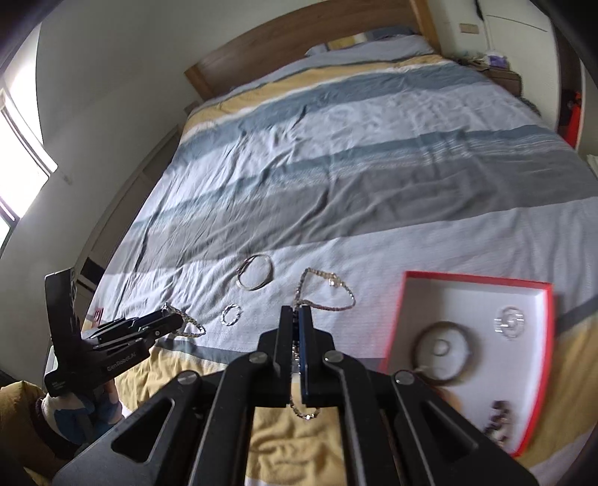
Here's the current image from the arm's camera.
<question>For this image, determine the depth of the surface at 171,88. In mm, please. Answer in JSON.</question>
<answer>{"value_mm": 1404}</answer>
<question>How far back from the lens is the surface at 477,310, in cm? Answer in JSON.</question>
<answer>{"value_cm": 21}</answer>
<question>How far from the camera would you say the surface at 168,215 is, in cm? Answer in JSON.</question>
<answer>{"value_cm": 71}</answer>
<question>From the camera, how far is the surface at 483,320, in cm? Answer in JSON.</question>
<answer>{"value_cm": 20}</answer>
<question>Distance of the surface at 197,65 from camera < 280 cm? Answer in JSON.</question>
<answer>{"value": true}</answer>
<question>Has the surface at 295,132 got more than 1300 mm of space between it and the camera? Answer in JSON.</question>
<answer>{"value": false}</answer>
